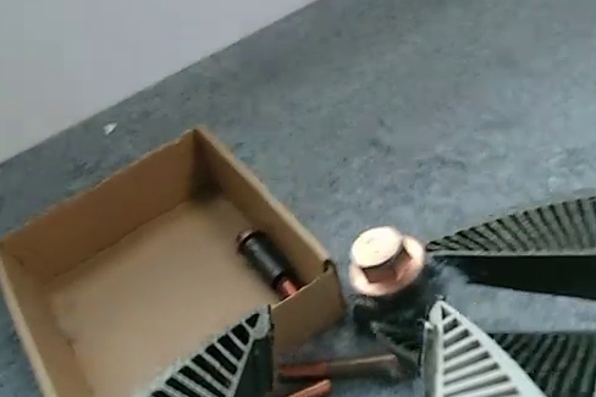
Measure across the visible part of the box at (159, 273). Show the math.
True size ≈ 15.7 cm
Edges: (18, 334), (293, 216)
Size in pixels = sqrt((293 - 18)^2 + (334 - 216)^2) = 299 px
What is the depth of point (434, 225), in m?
0.342
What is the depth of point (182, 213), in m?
0.391
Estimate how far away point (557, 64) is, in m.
0.411
